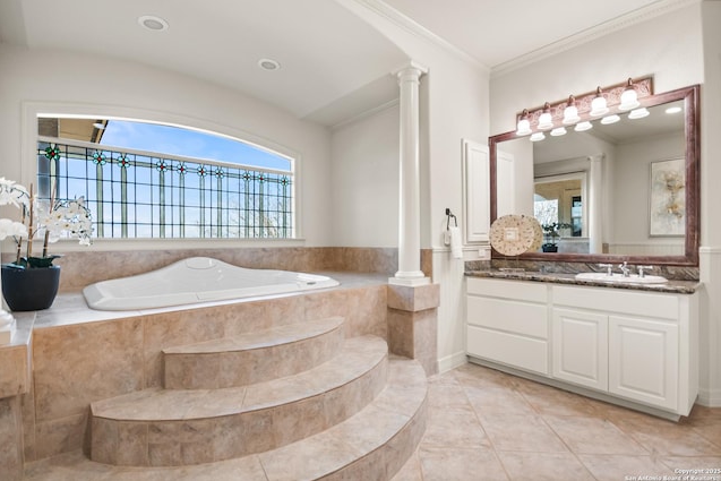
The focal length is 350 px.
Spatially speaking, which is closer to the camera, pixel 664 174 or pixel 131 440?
pixel 131 440

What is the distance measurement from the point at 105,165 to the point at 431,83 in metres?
2.91

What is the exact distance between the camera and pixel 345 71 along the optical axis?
3029 mm

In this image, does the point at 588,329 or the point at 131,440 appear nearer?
the point at 131,440

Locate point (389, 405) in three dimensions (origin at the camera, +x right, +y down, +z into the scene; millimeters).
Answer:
(165, 930, 1964)

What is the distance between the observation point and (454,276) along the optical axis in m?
3.04

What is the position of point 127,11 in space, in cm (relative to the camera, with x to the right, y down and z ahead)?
(-162, -159, 242)

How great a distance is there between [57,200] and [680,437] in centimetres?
450

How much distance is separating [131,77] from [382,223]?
2631 millimetres

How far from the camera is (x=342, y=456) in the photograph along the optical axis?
1502 mm

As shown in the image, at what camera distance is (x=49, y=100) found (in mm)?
2705

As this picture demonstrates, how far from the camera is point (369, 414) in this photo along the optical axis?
6.11ft

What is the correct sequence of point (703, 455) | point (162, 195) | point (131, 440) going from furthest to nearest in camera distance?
point (162, 195) → point (703, 455) → point (131, 440)

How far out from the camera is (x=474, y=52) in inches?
122

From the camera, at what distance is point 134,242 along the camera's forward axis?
10.0 feet

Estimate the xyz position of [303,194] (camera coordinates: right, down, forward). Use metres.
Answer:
(-0.67, -0.55, 4.13)

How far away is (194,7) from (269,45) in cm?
59

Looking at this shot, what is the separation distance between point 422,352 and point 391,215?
1.44m

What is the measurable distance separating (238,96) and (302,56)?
1.07 m

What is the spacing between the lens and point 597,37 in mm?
2738

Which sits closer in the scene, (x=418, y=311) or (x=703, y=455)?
(x=703, y=455)

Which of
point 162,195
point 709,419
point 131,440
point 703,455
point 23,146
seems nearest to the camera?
point 131,440

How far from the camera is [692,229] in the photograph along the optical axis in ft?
7.63
